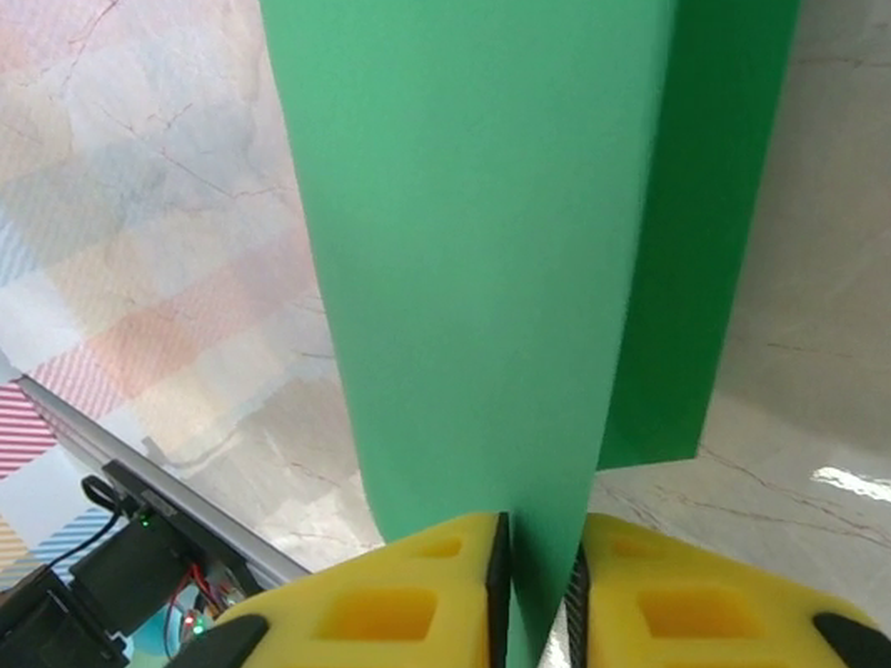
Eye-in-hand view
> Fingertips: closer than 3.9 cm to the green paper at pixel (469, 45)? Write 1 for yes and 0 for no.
0
